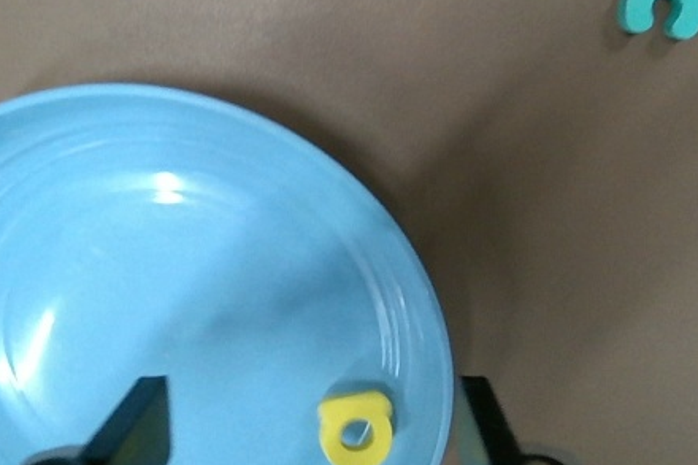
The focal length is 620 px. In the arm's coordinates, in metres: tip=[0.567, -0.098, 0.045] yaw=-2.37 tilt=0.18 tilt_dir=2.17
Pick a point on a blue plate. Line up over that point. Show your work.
Blue plate: pixel (30, 256)
Going straight down, the gripper lands at: (326, 315)
Error right in the picture ≈ -0.101 m
Error up in the picture ≈ 0.021 m
Picture right, in the arm's axes = (cos(yaw), sin(yaw)) = (cos(-2.37), sin(-2.37)) = (-0.717, -0.697)
Picture up, in the arm's axes = (-sin(yaw), cos(yaw)) = (0.697, -0.717)
Move = error right * picture right + error up * picture up = -0.101 * (-0.717, -0.697) + 0.021 * (0.697, -0.717) = (0.087, 0.055) m
Goal = tip + move = (0.567, -0.098) + (0.087, 0.055) = (0.654, -0.043) m
Length of the move = sqrt(0.087^2 + 0.055^2) = 0.103 m
Already lined up (within 0.02 m)? 0.103 >= 0.02, so no
